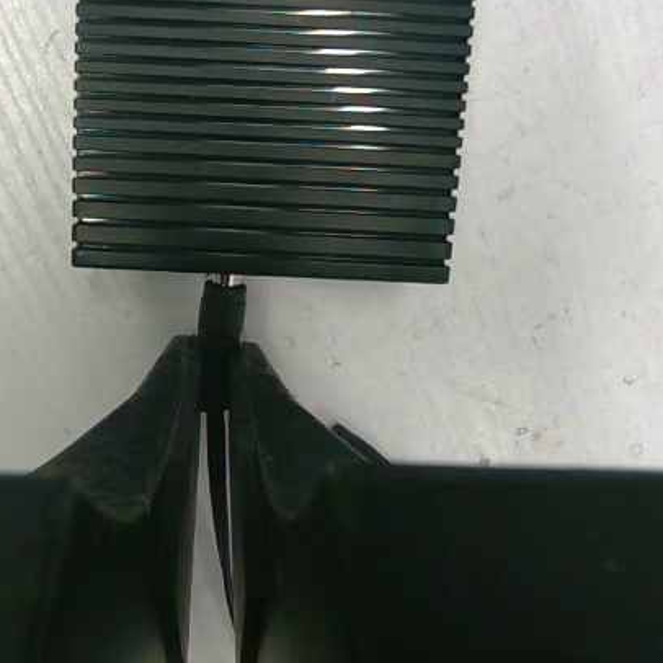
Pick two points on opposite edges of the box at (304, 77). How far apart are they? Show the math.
Real size ≈ 6.3 cm
Edge pixels: (75, 71), (465, 82)
Apparent size = √((465 − 75)² + (82 − 71)²) = 390 px
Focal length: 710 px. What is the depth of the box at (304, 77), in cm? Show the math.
Distance from the camera = focal length × real size / apparent size = 710 × 6.3 / 390 = 11.5 cm
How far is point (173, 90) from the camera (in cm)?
11.4
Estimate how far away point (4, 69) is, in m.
0.141
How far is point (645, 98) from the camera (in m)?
0.144
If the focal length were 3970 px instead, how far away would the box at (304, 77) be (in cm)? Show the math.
Distance from the camera = focal length × real size / apparent size = 3970 × 6.3 / 390 = 64.1 cm
